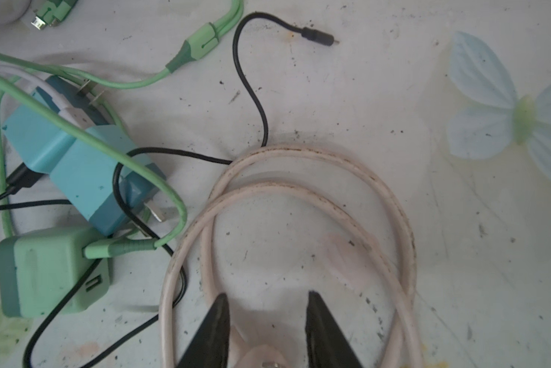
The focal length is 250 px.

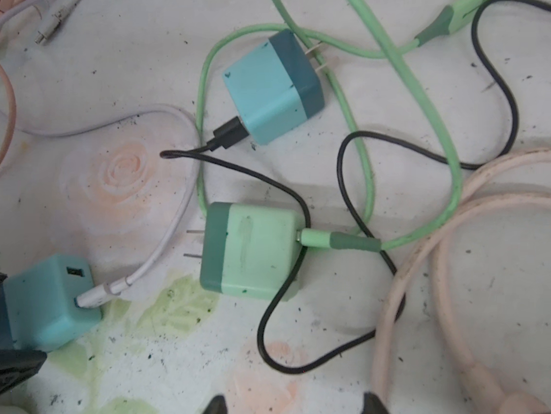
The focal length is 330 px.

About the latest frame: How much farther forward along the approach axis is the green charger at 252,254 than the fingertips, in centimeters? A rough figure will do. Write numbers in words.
seven centimetres

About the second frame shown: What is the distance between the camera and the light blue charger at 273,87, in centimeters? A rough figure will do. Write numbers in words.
seventeen centimetres

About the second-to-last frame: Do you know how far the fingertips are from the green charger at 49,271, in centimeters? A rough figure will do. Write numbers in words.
twelve centimetres

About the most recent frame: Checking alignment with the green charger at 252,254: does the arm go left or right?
left

